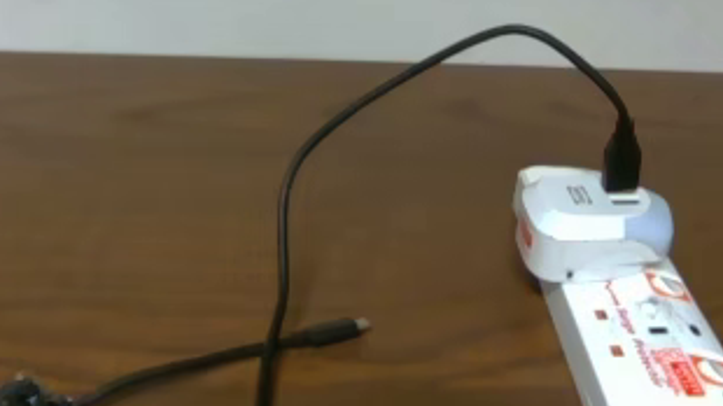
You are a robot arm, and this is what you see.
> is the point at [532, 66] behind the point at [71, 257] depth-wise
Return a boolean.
true
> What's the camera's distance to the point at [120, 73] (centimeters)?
57.3
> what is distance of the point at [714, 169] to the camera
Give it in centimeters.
48.5
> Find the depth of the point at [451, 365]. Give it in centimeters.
33.1
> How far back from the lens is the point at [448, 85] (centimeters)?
58.1
